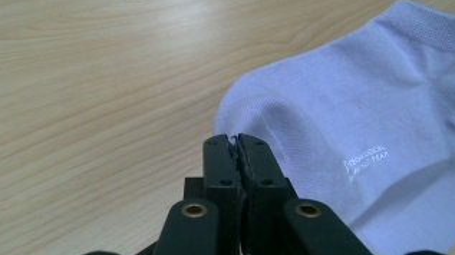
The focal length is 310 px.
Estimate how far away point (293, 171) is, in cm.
12.6
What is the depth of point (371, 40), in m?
0.162
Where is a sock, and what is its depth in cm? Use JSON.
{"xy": [369, 108], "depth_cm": 15.8}
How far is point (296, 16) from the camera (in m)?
0.300
